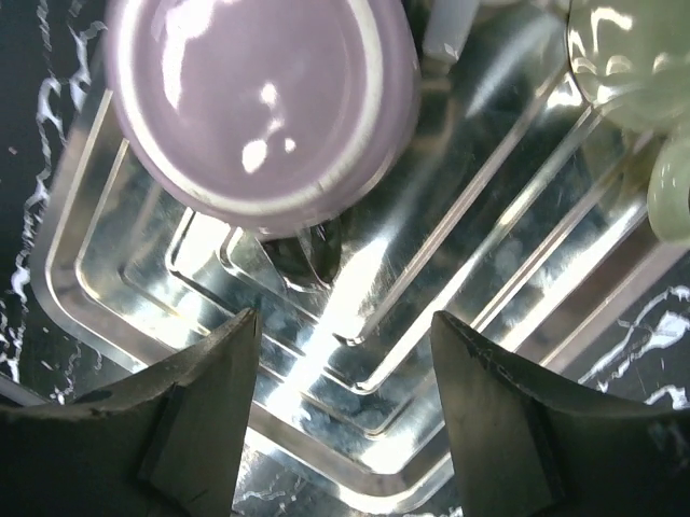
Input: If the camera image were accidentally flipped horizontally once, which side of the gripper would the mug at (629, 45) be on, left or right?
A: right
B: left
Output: B
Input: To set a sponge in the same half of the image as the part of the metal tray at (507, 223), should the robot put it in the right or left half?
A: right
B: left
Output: A
